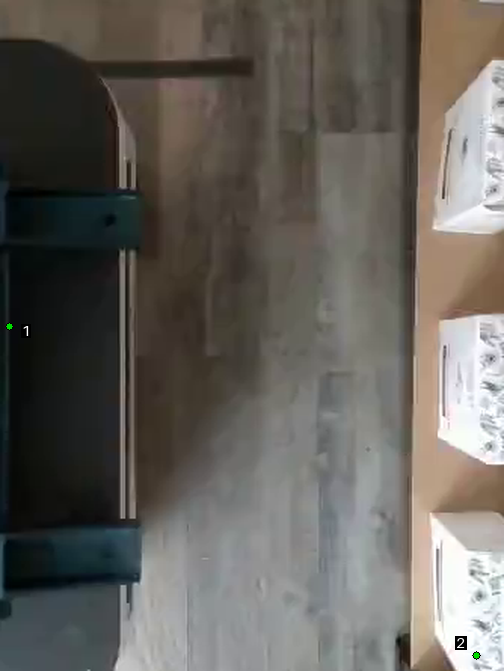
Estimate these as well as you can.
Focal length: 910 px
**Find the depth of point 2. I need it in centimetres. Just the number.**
74.4

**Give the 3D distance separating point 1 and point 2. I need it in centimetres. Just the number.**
45.2

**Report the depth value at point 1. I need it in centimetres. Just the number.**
66.1

